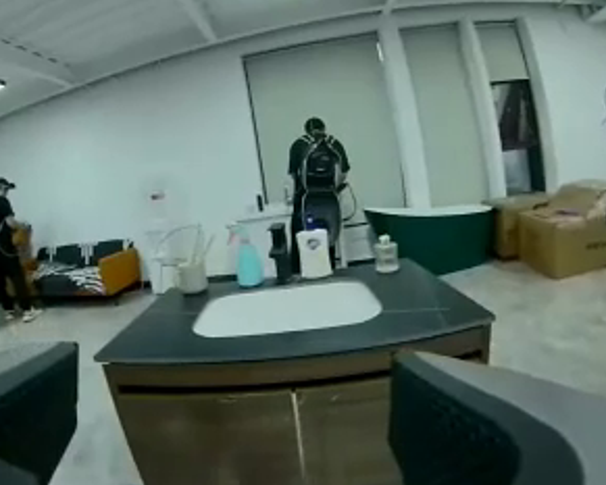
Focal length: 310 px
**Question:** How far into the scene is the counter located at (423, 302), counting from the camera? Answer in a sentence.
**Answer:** The counter located at (423, 302) is at a depth of 73 centimeters.

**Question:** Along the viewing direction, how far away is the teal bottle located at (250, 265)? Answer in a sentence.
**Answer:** Looking through the camera, the teal bottle located at (250, 265) is about 97 centimeters away.

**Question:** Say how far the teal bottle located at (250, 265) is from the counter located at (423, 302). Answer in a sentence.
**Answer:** As the crow flies, the teal bottle located at (250, 265) to the counter located at (423, 302) is 51 centimeters.

